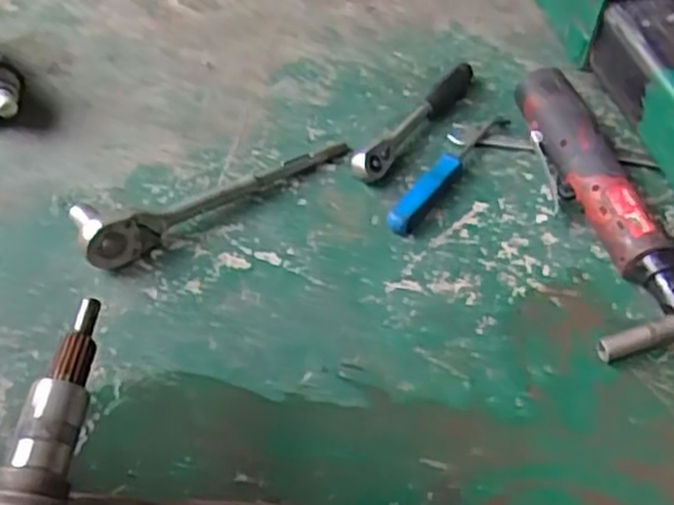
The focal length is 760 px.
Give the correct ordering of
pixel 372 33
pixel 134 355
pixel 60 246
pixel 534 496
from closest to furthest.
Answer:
pixel 534 496 → pixel 134 355 → pixel 60 246 → pixel 372 33

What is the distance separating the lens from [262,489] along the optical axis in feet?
1.629

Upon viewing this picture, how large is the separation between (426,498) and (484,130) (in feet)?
1.218

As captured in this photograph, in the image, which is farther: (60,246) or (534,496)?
(60,246)

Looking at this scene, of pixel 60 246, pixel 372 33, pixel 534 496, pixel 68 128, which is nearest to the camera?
pixel 534 496

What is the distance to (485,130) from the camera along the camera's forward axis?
72.5 centimetres

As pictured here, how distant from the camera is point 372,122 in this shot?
0.734 m

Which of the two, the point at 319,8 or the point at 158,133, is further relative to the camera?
the point at 319,8

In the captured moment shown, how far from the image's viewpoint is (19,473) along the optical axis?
0.352 m

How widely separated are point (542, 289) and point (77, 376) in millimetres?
365

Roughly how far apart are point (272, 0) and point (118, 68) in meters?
0.196

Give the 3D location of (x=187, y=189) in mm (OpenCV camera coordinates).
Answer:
(-126, -54, 671)

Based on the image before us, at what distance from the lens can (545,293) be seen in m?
0.604

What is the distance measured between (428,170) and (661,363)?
256 mm

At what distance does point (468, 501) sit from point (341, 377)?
4.89 inches

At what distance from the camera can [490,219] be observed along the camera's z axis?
0.657 meters

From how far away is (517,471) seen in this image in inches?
19.80

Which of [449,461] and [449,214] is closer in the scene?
[449,461]

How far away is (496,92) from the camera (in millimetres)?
777

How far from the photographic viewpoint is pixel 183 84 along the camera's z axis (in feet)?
2.535

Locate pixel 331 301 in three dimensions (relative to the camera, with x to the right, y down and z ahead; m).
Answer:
(-0.003, 0.038, 0.595)

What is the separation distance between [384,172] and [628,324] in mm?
246

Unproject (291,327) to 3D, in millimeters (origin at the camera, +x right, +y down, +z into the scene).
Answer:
(-33, 56, 581)
